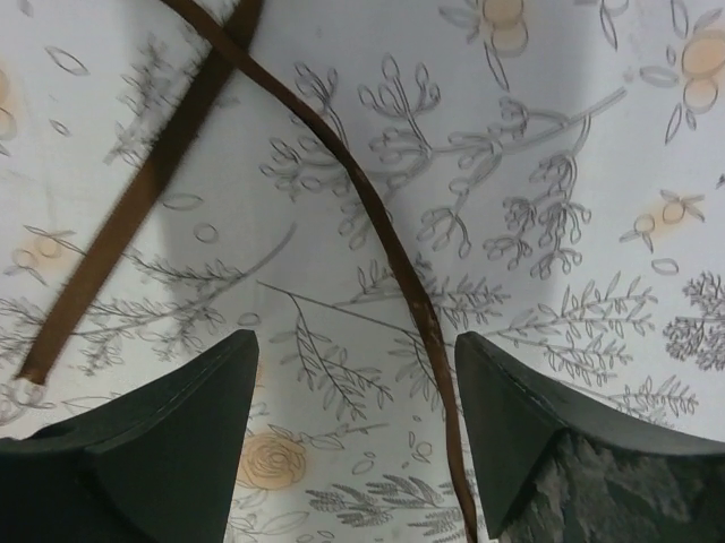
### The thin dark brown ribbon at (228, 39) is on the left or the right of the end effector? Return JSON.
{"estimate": "left"}

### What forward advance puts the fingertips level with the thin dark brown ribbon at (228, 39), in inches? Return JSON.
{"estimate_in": 1.9}

